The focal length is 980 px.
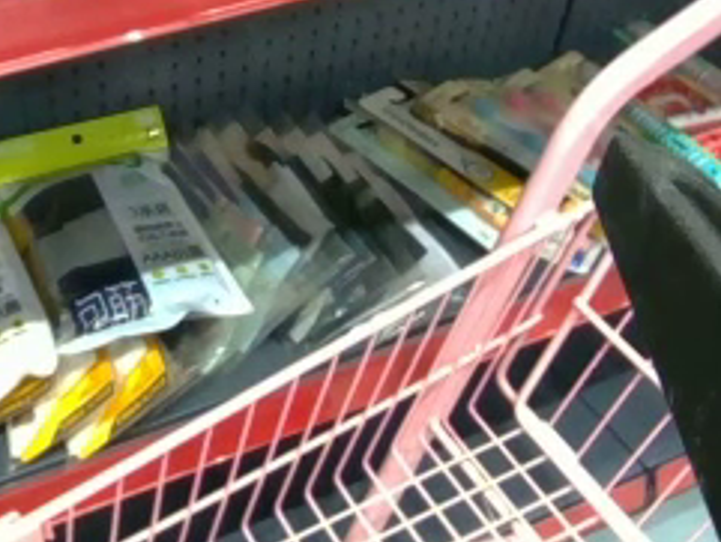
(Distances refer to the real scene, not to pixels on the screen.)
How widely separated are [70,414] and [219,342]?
14.0cm

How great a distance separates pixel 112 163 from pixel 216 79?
0.515 ft

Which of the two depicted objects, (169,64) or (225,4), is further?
(169,64)

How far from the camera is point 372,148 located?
103.9 cm

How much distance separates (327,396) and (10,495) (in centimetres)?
29.9

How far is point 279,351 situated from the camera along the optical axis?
87.6cm

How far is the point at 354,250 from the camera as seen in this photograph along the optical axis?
0.964 metres

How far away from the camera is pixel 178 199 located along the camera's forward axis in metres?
0.813

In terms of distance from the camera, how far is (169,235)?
2.607ft

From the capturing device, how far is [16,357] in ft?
2.351

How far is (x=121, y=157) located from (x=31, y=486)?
28.2 cm

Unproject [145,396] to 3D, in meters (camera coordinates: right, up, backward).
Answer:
(-0.170, -0.100, -0.774)

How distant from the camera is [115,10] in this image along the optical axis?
0.454 metres

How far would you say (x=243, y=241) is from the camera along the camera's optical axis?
0.888 m

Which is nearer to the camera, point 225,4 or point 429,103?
point 225,4

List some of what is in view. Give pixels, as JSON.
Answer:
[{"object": "pink wire cart", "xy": [441, 477]}]

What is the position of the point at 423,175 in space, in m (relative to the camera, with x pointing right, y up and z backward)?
(0.062, 0.102, -1.062)
